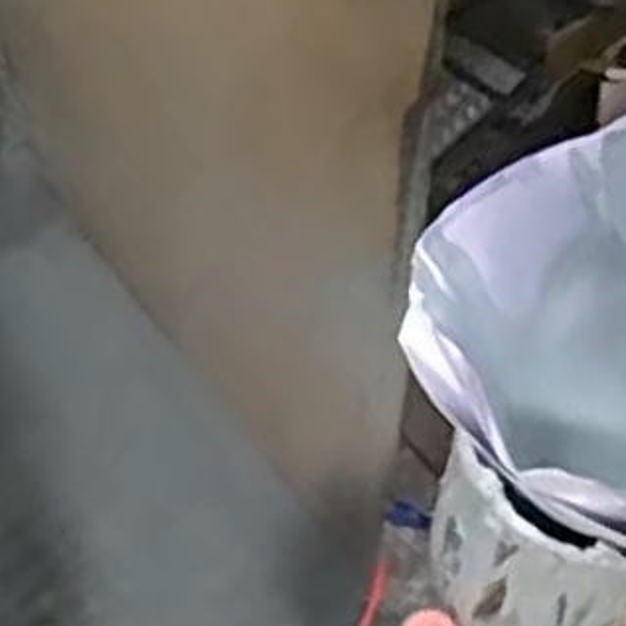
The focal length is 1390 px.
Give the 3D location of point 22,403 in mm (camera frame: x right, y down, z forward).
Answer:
(-329, 103, 1562)

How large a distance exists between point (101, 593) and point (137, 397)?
0.943 ft

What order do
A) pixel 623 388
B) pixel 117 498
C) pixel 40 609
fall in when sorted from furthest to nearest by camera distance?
pixel 117 498, pixel 40 609, pixel 623 388

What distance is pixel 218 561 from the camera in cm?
156.7

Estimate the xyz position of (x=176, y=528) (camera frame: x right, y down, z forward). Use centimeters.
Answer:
(-15.6, 24.6, 156.9)

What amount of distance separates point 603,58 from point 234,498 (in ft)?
2.197

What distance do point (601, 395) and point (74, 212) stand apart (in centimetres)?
133.4

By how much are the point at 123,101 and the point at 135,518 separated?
0.595 m

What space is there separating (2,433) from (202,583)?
11.01 inches

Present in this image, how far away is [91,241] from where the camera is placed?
1.656 metres

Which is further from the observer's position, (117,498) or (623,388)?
(117,498)

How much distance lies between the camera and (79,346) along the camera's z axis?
1.624 m

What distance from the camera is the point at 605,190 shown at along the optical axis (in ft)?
1.197

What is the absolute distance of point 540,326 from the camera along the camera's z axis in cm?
37.1

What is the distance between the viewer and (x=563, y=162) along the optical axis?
36.2 centimetres

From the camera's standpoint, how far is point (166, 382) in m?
1.649

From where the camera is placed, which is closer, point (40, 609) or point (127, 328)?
point (40, 609)

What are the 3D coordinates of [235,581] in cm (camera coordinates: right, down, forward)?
(-8.7, 30.5, 155.6)

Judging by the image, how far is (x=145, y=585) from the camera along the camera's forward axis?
4.949 ft

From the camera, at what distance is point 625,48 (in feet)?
5.355

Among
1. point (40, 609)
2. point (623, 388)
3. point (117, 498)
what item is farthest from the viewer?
point (117, 498)

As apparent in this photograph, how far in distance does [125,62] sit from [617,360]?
29.92 inches
